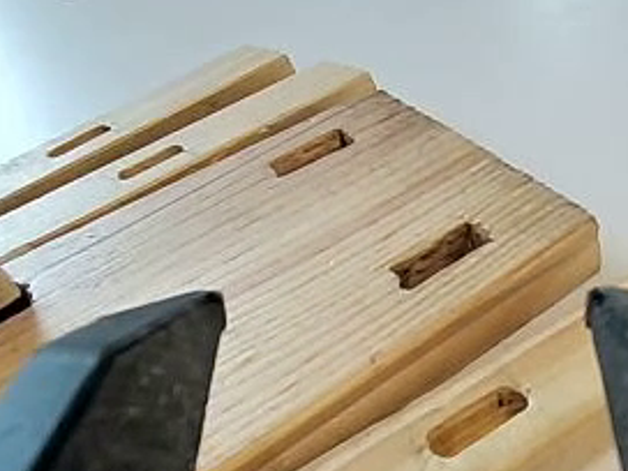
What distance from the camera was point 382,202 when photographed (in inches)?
9.09

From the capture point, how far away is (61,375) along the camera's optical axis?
7.6 centimetres

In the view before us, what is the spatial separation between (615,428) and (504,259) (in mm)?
108

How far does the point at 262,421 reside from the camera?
17.5cm

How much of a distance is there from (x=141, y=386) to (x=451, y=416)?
10.1 centimetres

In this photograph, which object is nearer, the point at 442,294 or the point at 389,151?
the point at 442,294

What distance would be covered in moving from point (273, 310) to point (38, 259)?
97 millimetres

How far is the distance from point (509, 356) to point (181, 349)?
10.4 centimetres

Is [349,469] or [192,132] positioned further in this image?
[192,132]

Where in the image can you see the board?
[211,275]

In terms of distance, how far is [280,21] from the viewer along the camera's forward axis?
44.3 centimetres

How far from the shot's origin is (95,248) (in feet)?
0.83

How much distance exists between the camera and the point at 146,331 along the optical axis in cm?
8.5

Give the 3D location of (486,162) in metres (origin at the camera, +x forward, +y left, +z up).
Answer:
(0.232, -0.058, 0.025)

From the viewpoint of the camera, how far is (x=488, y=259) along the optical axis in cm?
19.5

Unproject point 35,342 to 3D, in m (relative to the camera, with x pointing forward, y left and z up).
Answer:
(0.225, 0.081, -0.032)

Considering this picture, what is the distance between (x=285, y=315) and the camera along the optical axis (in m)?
0.20
